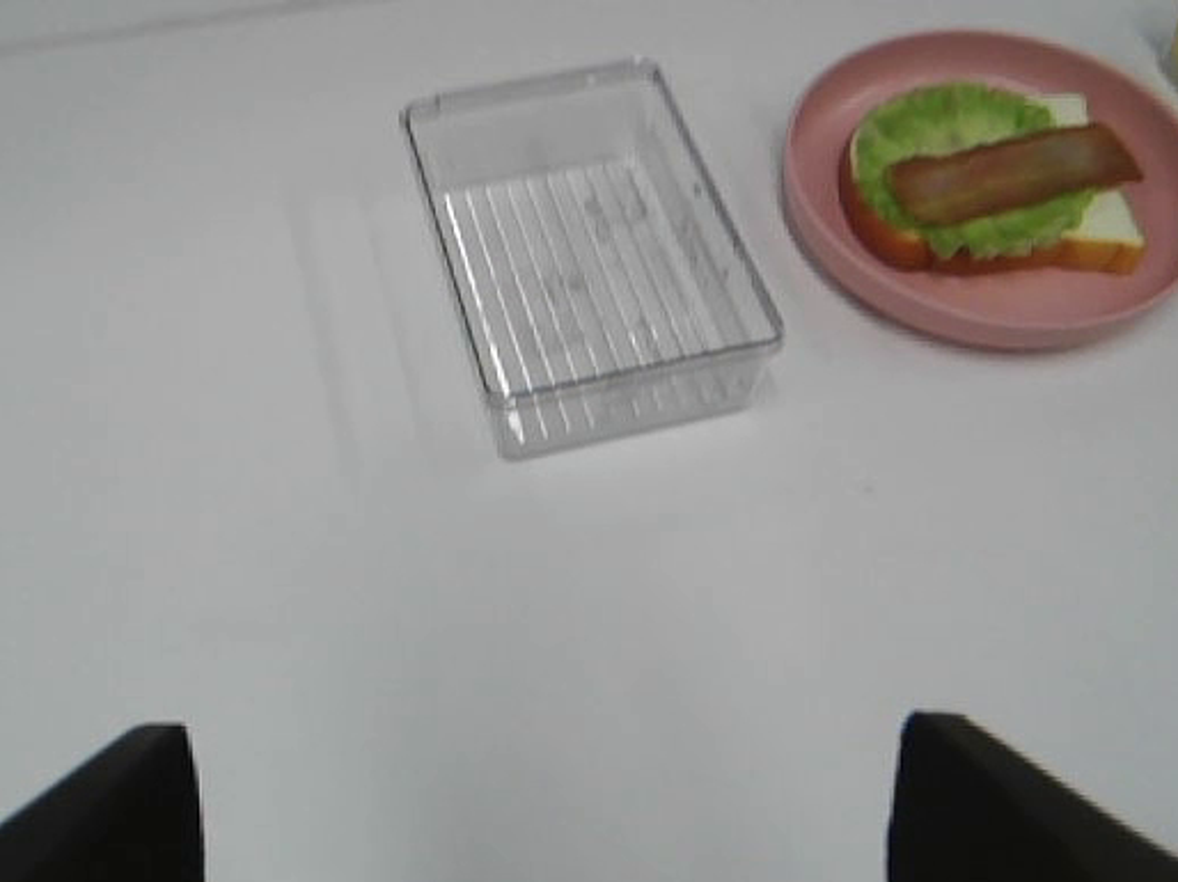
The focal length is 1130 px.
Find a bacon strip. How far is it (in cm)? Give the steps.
Position in the image: (1039, 166)
Endpoints: (897, 198), (1126, 149)
Span in the image = √((1126 - 897)² + (198 - 149)²) = 234 px
Physical span ≈ 11.8 cm
Distance = focal length · physical span / span in the image = 1130 · 11.8 / 234 = 57.0 cm
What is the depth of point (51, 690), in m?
0.445
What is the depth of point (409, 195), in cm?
59.4
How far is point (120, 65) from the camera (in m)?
0.647
